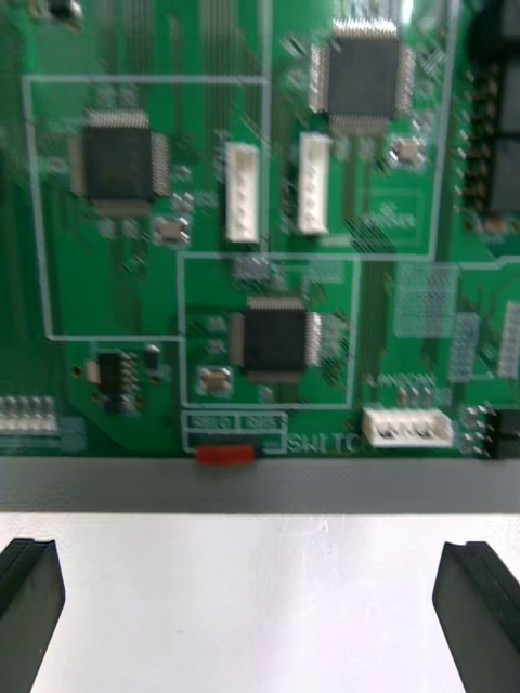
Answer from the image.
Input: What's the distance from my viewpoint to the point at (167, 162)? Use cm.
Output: 6.0
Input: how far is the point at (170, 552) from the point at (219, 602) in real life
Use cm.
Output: 4.2
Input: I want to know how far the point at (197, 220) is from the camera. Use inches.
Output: 2.4
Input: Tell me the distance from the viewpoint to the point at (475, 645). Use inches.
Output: 3.4
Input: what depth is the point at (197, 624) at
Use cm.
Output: 23.9
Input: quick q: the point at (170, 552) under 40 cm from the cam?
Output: yep
